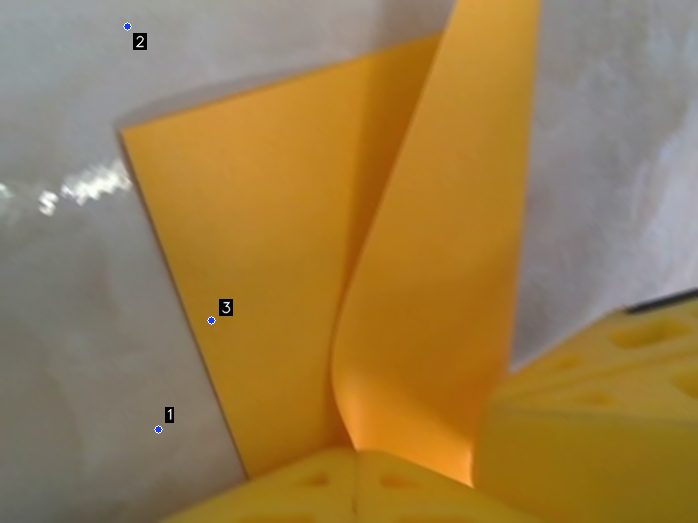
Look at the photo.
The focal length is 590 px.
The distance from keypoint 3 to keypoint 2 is 3.6 cm.
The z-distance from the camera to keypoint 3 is 7.6 cm.
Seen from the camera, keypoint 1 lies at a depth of 7.3 cm.
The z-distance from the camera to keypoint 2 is 6.6 cm.
